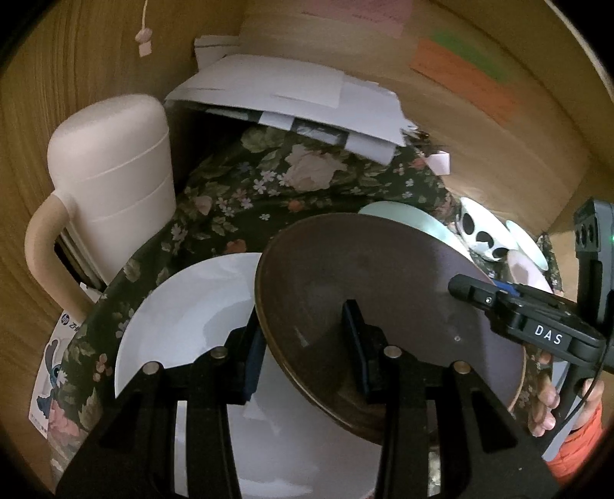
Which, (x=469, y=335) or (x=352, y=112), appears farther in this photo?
(x=352, y=112)

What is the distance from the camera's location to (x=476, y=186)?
356 mm

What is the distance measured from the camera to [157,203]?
0.116m

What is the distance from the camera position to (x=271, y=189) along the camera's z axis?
23.9cm

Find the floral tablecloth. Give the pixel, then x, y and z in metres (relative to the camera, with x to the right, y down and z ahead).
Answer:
(245, 199), at (-0.065, -0.051, 0.243)

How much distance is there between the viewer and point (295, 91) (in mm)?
168

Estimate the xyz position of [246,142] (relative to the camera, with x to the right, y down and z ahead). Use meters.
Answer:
(-0.056, -0.097, 0.199)

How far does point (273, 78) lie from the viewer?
179 mm

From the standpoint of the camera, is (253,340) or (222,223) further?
(222,223)

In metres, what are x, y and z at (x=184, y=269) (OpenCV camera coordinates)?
(-0.086, 0.016, 0.149)

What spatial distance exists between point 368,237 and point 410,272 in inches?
1.79

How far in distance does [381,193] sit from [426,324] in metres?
0.168

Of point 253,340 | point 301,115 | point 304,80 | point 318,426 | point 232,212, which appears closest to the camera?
point 253,340

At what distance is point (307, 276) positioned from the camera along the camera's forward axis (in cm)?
14.2

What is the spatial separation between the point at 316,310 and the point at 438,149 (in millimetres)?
294

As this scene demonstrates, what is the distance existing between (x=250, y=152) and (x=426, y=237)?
0.601 feet

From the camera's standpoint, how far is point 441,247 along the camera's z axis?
19.0 centimetres

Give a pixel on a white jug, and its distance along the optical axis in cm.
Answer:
(111, 192), 8.3 cm

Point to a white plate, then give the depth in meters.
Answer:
(192,307), 0.142 meters

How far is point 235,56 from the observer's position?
0.690 feet

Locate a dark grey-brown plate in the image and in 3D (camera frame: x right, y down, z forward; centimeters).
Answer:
(383, 276), at (5.8, 2.2, 16.9)
